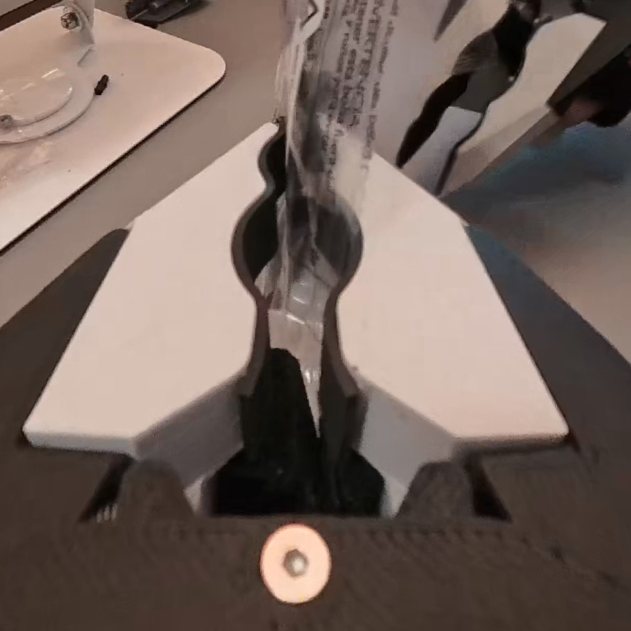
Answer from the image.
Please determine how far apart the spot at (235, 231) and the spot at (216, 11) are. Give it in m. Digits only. 0.379
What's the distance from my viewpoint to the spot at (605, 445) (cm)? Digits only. 6.9
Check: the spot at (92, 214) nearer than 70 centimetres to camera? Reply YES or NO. YES
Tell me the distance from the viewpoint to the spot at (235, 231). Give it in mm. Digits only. 93
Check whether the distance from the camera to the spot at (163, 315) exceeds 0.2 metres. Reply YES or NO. NO
